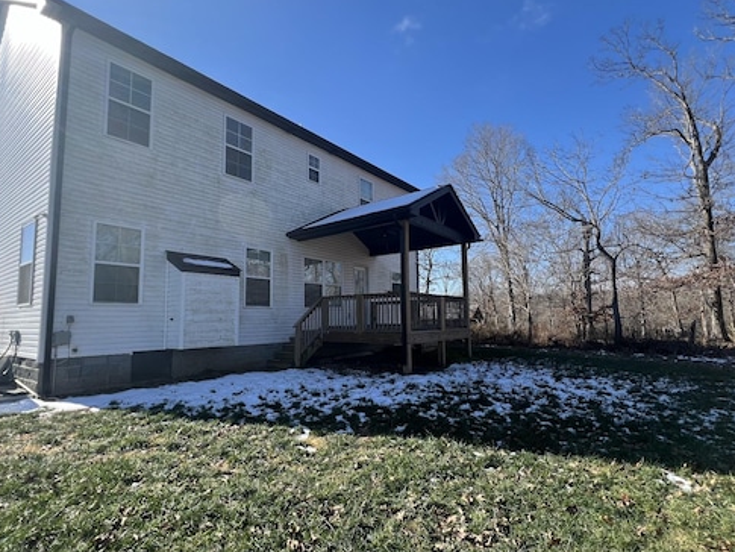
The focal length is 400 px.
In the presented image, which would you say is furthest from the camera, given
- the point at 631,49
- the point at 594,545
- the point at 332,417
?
the point at 631,49

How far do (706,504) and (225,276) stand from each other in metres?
9.08

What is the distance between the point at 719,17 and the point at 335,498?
2304 centimetres

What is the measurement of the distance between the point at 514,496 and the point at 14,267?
11.0 metres

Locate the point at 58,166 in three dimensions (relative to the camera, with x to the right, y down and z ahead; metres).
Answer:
(-5.64, -2.00, 7.41)

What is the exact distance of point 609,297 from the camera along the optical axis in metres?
23.7

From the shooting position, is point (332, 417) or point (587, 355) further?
point (587, 355)

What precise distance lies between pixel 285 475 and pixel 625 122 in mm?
22039

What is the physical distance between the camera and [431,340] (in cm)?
1044

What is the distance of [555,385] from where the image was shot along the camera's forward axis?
850 cm

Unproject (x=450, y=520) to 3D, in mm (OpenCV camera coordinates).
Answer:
(660, 1932, 3141)

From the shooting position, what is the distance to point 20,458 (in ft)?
13.9

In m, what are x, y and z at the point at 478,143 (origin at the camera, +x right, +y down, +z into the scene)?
(7.18, -8.54, 26.39)

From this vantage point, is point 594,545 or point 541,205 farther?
point 541,205

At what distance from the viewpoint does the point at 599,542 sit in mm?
2869

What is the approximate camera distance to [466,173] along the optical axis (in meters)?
26.7

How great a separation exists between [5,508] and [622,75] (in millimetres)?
23027

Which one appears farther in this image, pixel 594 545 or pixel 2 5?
pixel 2 5

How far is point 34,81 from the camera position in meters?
8.91

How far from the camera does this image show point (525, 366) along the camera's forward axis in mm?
11268

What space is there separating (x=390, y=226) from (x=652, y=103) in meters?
14.9

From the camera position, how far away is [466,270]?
1254 centimetres

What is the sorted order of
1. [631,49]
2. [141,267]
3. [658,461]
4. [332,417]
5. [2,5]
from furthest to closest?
[631,49] > [2,5] > [141,267] > [332,417] > [658,461]
